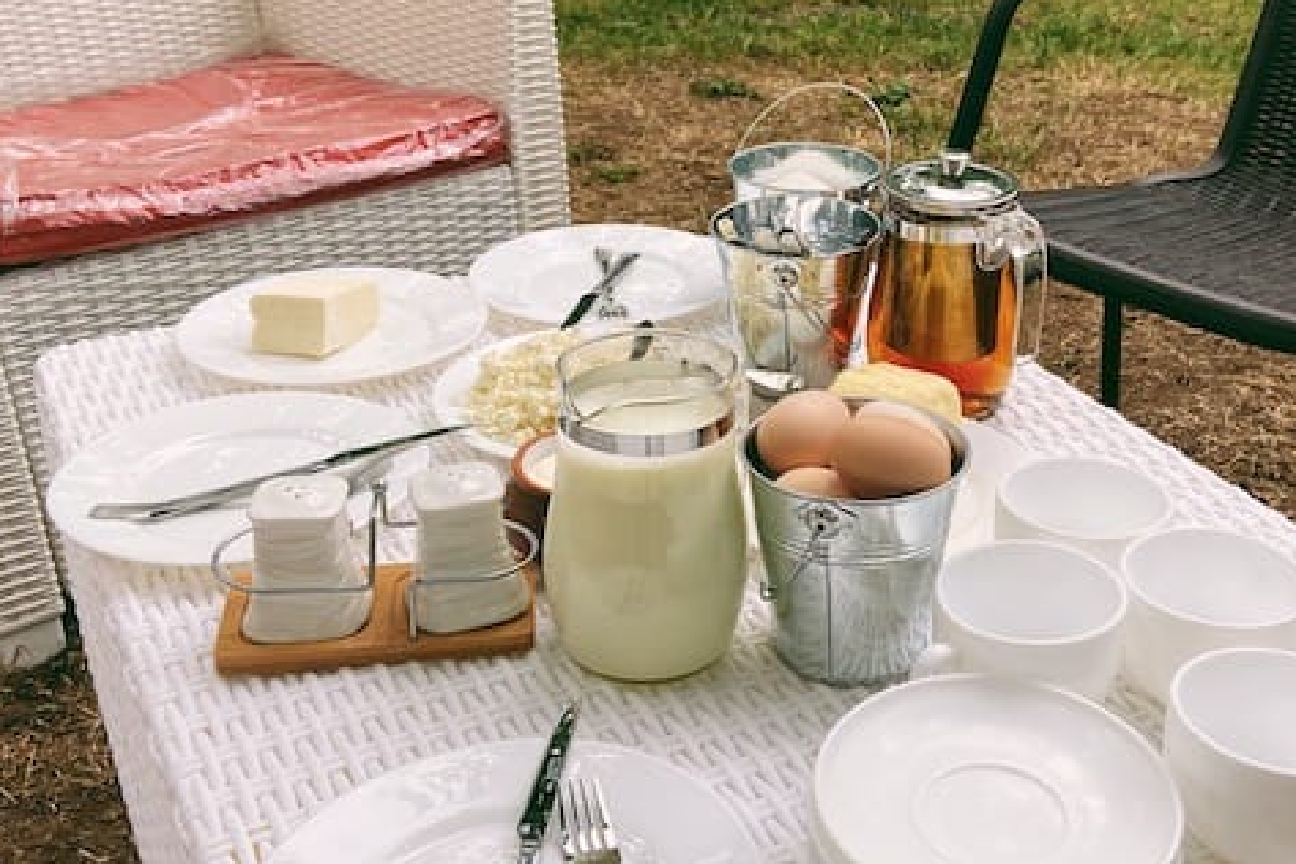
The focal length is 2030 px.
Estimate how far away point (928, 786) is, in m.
0.880
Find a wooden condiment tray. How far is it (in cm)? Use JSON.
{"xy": [370, 638], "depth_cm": 100.3}
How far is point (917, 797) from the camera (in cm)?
87.4
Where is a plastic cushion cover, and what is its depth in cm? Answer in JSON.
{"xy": [192, 154], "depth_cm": 179.8}
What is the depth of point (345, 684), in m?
0.987
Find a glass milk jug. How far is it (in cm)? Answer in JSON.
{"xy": [646, 504], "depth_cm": 95.0}
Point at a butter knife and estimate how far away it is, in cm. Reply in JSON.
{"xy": [258, 479], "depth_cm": 113.7}
